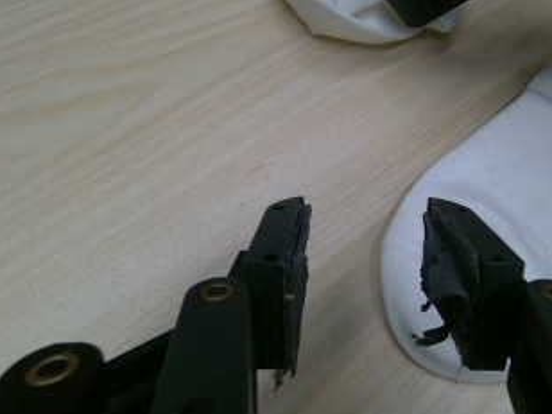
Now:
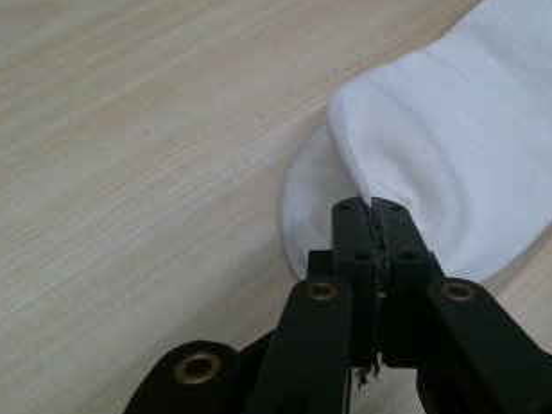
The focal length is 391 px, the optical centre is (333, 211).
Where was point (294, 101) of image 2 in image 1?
[376, 171]
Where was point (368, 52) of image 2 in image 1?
[440, 120]
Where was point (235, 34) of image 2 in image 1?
[315, 107]
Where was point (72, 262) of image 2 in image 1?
hidden
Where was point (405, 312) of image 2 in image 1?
on the gripper
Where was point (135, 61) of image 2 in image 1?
[225, 136]
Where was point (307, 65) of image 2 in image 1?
[384, 135]
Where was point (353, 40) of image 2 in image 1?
[425, 108]
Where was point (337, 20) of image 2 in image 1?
[408, 90]
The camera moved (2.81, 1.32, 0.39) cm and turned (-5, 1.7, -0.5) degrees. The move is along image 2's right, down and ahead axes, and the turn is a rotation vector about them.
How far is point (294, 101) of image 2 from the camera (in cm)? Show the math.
In image 1: (376, 171)
Lens distortion: small
With the camera's turn undone = (376, 171) rotated by (5, -1.7, 0.5) degrees = (365, 137)
Disparity in x = 365 - 294 = 71 px
Pixels from centre = 365 - 333 = 32 px
Depth = (focal length * move right - pixels from centre * move ahead) / disparity = (391 * 2.81 - 32 * 0.39) / 71 = (1098.71 - 12.48) / 71 = 1086.23 / 71 = 15.3 cm
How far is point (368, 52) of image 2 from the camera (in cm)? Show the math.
In image 1: (440, 120)
Lens distortion: small
With the camera's turn undone = (440, 120) rotated by (5, -1.7, 0.5) degrees = (431, 85)
Disparity in x = 431 - 368 = 63 px
Pixels from centre = 431 - 333 = 98 px
Depth = (focal length * move right - pixels from centre * move ahead) / disparity = (391 * 2.81 - 98 * 0.39) / 63 = (1098.71 - 38.22) / 63 = 1060.49 / 63 = 16.8 cm
